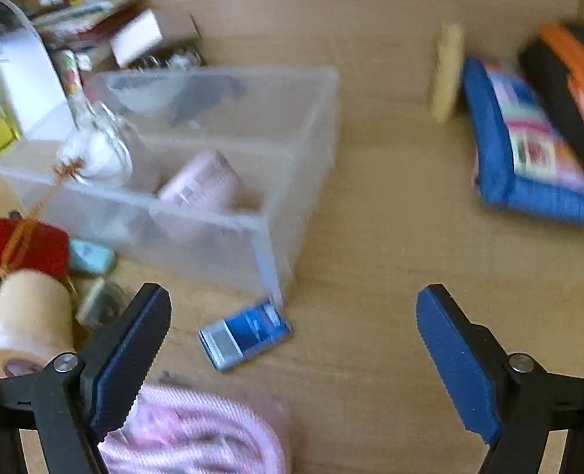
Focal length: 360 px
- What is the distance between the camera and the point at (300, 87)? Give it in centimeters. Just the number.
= 26.1
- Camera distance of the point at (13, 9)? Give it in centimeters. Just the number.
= 22.2
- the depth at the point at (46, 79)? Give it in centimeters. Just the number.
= 30.5
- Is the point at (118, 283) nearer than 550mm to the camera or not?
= yep
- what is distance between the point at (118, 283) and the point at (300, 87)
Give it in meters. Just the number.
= 0.200
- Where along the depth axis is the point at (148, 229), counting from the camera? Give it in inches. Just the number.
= 7.5
